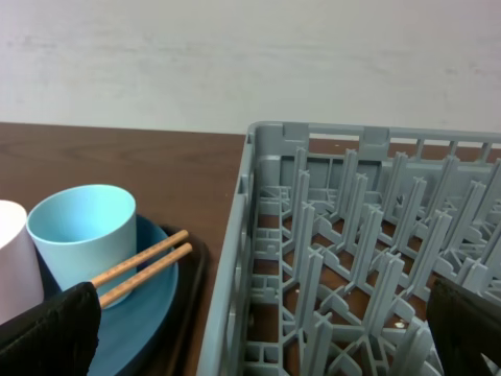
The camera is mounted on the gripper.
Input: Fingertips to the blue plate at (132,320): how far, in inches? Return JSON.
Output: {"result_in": 8.6}
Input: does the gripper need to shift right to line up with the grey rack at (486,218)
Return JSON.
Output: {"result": true}
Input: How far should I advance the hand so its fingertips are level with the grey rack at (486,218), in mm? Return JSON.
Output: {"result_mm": 273}
